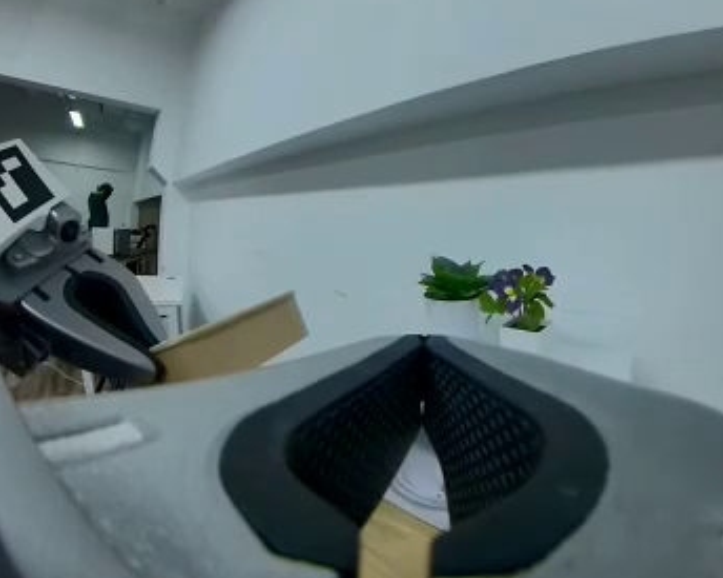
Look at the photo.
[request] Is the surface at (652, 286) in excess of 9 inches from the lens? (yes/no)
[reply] yes
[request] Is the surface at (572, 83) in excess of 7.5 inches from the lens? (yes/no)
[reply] yes
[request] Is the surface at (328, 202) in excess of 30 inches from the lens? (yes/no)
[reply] yes
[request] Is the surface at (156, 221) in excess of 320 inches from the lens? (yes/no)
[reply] no
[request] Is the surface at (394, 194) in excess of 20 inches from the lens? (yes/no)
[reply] yes
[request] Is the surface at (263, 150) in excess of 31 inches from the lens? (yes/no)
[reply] yes
